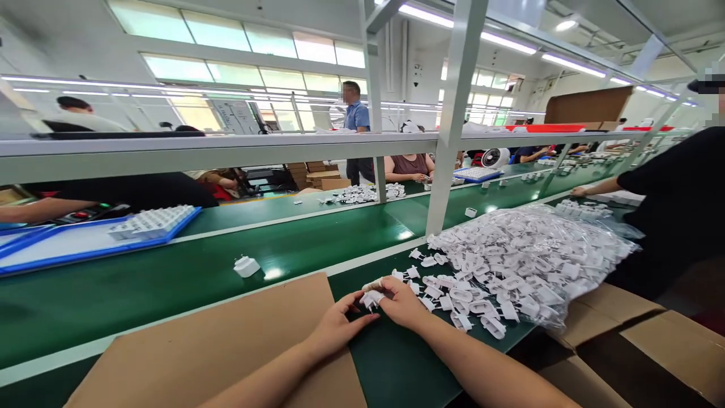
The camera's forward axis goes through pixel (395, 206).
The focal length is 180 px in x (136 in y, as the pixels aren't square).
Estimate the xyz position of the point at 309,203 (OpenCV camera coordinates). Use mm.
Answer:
(-495, -24, 1018)

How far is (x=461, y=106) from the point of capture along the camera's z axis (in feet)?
1.24

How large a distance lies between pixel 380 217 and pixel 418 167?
0.77 metres

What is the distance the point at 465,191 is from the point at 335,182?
1.21 m

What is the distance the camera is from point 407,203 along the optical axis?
1.01 meters

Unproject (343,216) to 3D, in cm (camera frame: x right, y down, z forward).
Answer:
(-24.2, 5.9, 83.1)

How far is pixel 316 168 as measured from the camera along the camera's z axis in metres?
3.08

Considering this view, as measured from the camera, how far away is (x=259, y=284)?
53.0 cm

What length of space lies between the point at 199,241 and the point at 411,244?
748mm

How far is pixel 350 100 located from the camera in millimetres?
1902

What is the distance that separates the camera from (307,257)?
2.198 feet

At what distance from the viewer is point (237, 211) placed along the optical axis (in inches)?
37.31

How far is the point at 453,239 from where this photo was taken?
20.68 inches

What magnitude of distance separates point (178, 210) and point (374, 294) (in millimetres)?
1048

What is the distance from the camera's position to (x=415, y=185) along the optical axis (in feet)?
4.17

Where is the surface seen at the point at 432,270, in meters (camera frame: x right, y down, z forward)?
(0.106, 0.241, 0.510)

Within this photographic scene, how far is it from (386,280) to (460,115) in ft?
1.64

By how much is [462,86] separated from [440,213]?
412mm

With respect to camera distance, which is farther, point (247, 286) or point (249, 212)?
point (249, 212)
